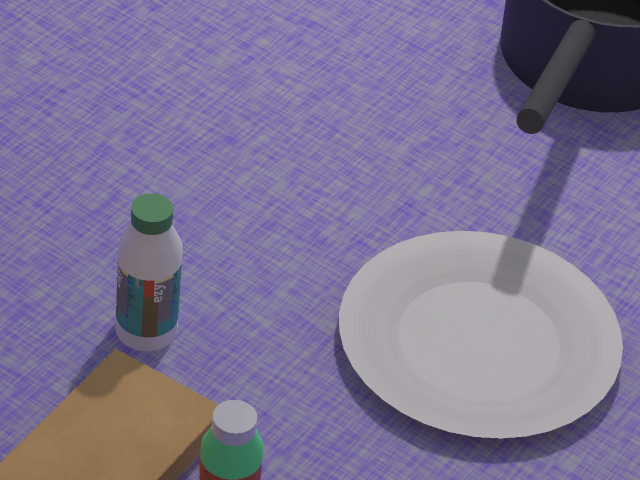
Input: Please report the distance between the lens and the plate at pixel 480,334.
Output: About 1.78 meters.
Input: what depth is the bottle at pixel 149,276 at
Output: Around 1.68 meters.
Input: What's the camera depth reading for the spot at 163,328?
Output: It's 1.73 meters away.
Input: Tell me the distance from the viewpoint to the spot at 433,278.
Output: 1.81 meters, roughly.
